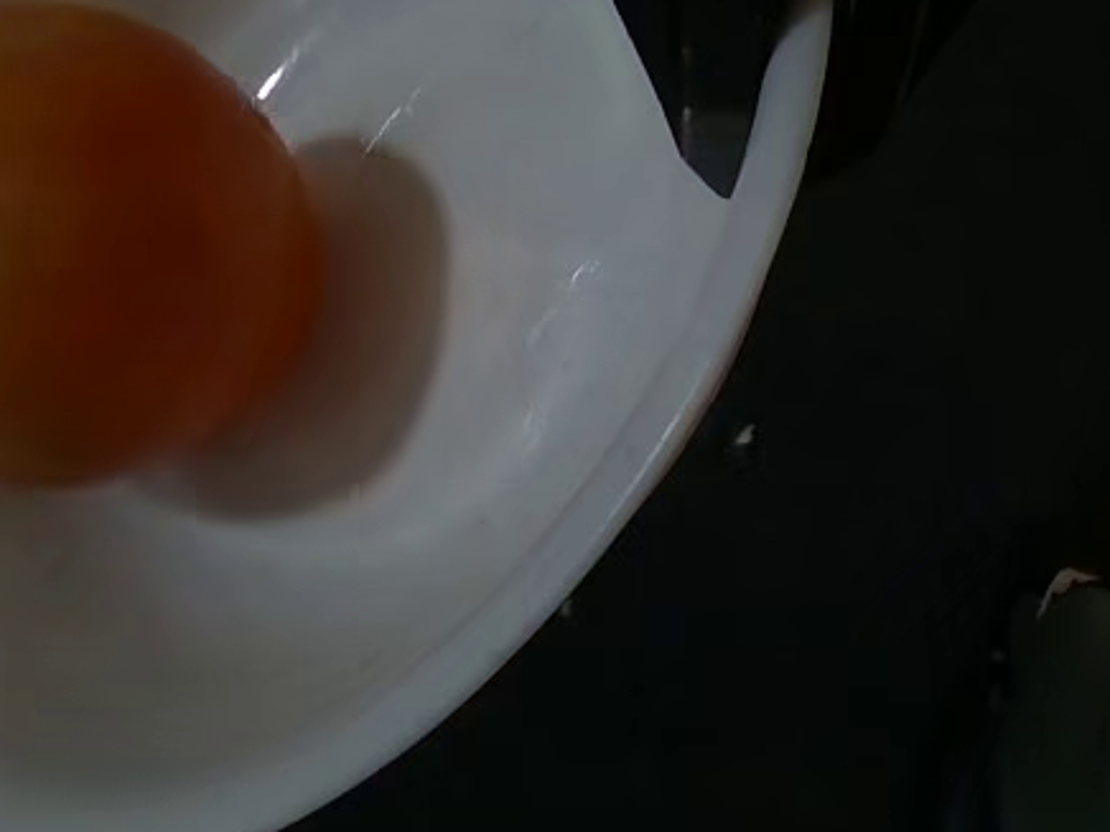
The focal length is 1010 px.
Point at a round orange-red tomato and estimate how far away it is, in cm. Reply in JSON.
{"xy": [77, 268], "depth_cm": 11.2}
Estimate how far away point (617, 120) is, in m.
0.13
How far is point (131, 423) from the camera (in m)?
0.12
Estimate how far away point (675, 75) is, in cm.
7.7
